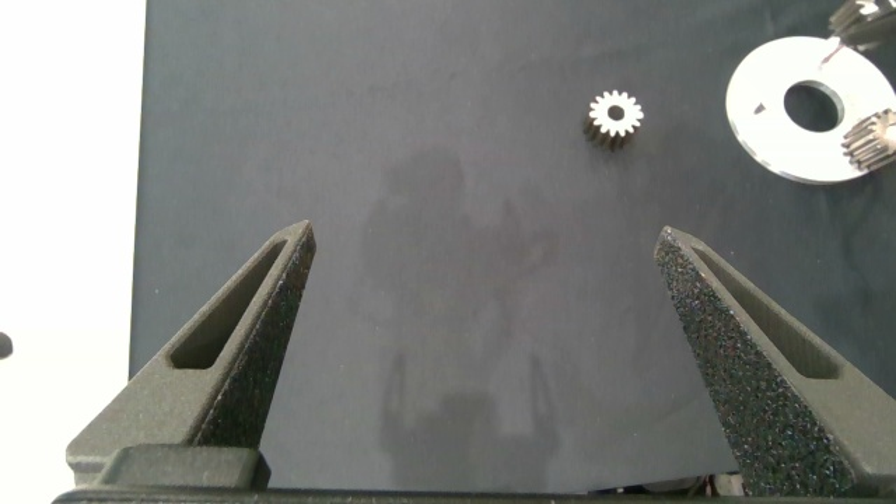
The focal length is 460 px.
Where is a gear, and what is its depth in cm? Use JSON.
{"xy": [613, 116], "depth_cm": 37.9}
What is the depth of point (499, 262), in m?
0.367
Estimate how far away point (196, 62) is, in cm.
42.1
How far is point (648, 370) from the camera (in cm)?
34.3
